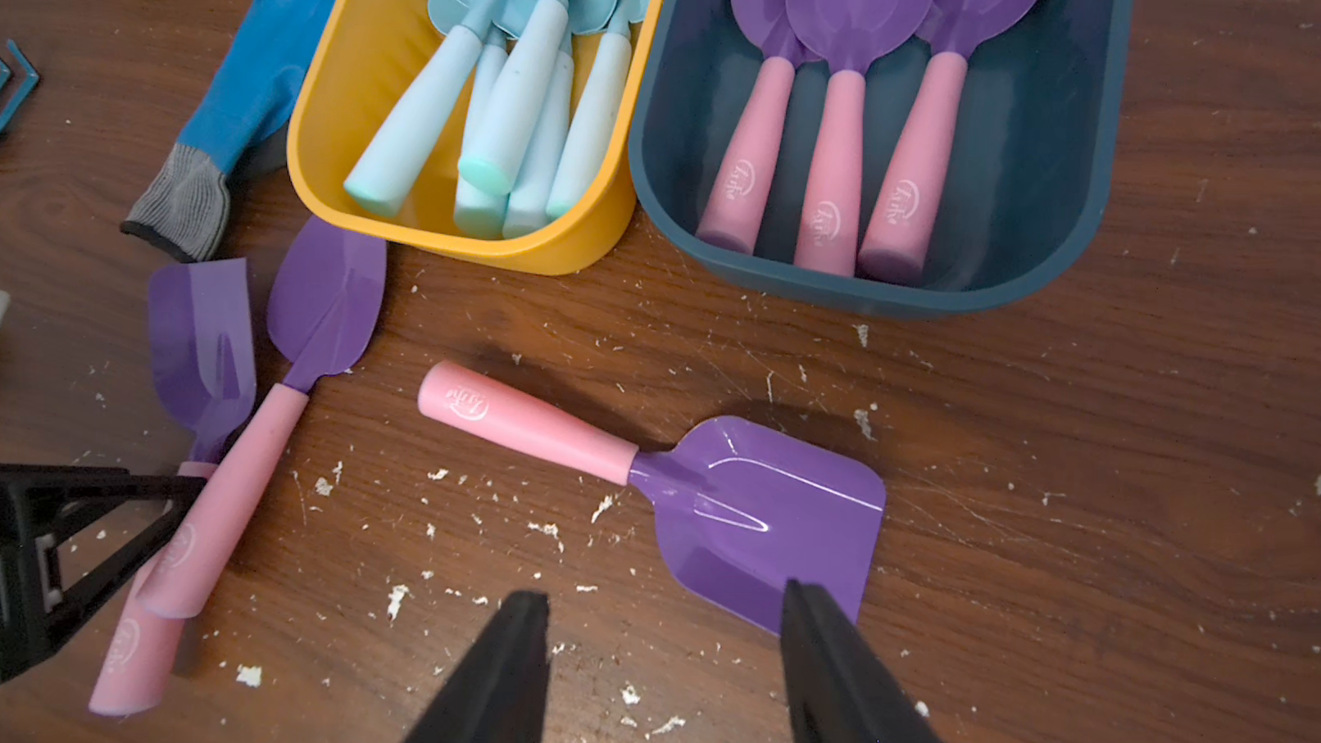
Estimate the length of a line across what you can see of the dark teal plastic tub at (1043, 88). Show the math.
Physical span ≈ 16.9 cm
Edges: (659, 27), (1123, 76)
Span in pixels = √((1123 − 659)² + (76 − 27)²) = 467 px
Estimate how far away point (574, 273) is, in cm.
28.7
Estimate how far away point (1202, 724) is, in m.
0.19
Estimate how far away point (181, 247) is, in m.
0.34
